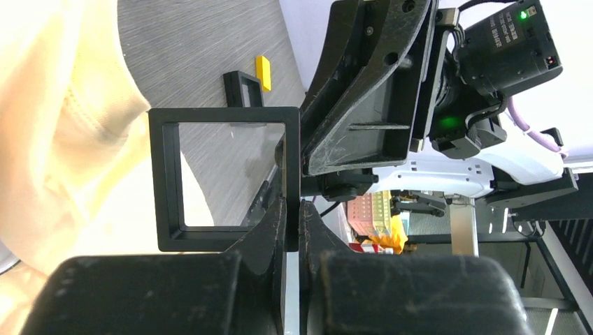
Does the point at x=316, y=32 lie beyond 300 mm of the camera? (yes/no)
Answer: yes
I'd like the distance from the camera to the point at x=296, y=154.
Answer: 139 mm
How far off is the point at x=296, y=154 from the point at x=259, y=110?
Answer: 26 mm
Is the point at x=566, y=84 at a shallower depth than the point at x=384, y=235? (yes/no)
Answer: yes
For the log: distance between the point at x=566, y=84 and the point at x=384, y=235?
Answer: 645 mm
